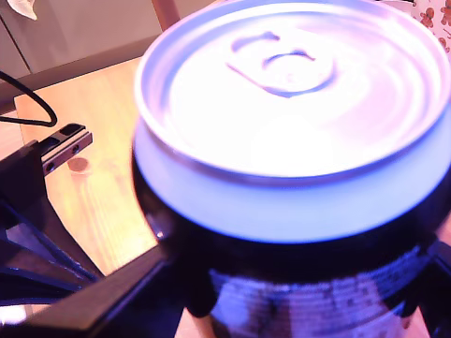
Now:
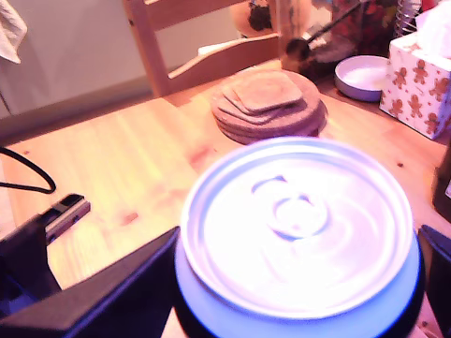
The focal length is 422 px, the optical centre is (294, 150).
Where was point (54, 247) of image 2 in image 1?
[66, 190]
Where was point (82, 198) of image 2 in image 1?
[84, 128]
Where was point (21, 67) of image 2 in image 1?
[38, 26]
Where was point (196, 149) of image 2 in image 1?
hidden
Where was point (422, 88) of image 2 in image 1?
[450, 30]
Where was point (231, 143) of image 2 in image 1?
hidden
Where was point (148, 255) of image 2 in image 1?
on the gripper
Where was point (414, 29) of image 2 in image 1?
out of view
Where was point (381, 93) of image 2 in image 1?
hidden
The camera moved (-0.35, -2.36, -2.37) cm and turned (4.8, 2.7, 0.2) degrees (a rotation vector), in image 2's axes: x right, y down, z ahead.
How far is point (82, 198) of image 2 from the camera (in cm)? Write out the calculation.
In image 1: (84, 128)
Lens distortion: small
Without the rotation = (84, 128) rotated by (-4.8, -2.7, -0.2) degrees = (59, 164)
Shift in y = 164 - 198 = -34 px
Pixels from centre = 164 - 150 = 14 px
Depth = (focal length · move down - pixels from centre · move ahead) / shift = (422 · (-2.36) - 14 · (-2.37)) / (-34) = (-995.92 - (-33.18)) / (-34) = -962.74 / (-34) = 28.3 cm
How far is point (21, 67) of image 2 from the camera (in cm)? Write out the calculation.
In image 1: (38, 26)
Lens distortion: small
Without the rotation = (38, 26) rotated by (-4.8, -2.7, -0.2) degrees = (15, 61)
Shift in x = 15 - 21 = -6 px, too small to triangulate
Estimated depth ≈ 166.4 cm
